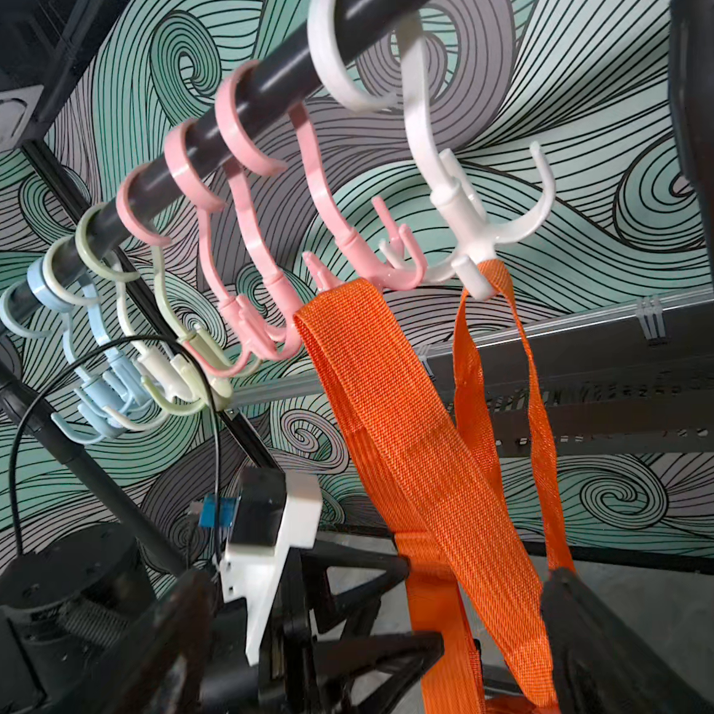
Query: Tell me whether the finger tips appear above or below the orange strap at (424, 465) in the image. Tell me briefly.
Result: The finger tips appear below the orange strap at (424, 465) in the image.
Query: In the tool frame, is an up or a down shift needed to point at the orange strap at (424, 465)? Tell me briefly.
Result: Shift down.
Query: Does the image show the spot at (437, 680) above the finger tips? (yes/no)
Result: No.
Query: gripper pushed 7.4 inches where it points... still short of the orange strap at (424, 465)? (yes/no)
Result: No
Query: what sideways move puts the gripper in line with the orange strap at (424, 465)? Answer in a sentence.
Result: I need to move sideways to line up with the orange strap at (424, 465), and the move is 1.0 inches right.
